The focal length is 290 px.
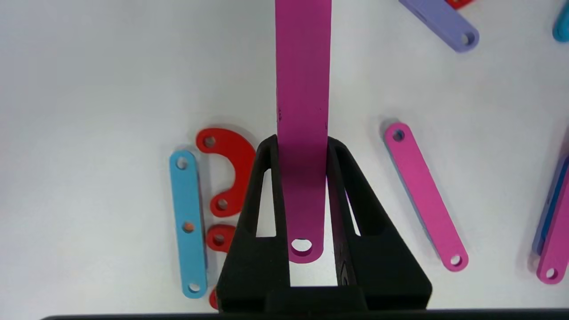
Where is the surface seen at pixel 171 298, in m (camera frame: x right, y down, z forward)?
(-0.095, 0.121, 0.244)

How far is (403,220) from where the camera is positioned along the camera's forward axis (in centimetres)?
23.7

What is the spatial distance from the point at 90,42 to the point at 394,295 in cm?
26.4

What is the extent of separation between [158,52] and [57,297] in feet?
0.743

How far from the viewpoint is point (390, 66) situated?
8.73 inches

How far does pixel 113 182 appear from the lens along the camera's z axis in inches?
9.18

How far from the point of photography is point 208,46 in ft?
0.725

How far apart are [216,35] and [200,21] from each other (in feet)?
0.053

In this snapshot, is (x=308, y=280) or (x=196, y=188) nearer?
(x=196, y=188)

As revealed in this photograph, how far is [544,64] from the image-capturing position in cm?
22.2

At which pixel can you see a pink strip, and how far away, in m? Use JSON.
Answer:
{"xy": [303, 89], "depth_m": 0.109}

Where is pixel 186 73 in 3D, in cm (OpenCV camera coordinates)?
(-7.5, -6.6, 22.3)

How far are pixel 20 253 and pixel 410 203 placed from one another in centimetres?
33.0

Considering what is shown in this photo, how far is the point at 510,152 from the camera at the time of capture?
0.755 feet

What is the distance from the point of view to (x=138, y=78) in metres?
0.224

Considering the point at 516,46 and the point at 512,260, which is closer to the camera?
the point at 516,46

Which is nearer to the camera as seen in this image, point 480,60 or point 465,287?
point 480,60

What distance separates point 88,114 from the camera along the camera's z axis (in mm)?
227
